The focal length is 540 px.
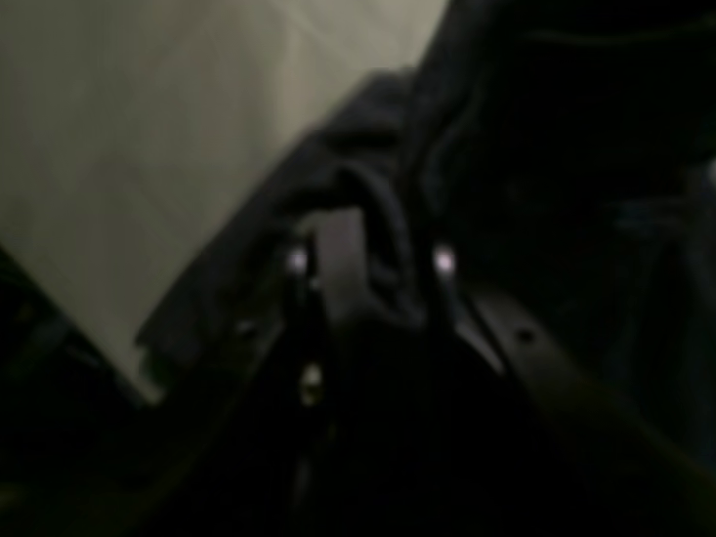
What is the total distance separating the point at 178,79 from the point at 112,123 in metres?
0.045

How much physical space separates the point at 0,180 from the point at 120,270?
4.12 inches

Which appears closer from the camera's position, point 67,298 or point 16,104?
point 67,298

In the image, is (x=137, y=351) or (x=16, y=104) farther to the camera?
(x=16, y=104)

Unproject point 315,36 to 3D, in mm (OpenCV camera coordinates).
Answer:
(-24, -130, 310)

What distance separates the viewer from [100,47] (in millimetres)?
339

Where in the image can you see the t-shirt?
(593, 137)

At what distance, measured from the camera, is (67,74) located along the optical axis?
33.7 cm

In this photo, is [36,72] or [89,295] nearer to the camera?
[89,295]

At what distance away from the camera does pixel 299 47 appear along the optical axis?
1.017 feet

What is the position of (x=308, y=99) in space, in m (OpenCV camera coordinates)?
(-0.027, -0.092, 0.299)

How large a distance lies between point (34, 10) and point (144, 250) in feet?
0.641

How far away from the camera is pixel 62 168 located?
0.316 metres

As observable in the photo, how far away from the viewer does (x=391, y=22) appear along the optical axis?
302 mm

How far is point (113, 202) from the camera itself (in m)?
0.301

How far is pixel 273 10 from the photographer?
0.321 m

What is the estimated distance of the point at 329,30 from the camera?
1.014 feet

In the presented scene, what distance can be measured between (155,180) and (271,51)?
3.83 inches
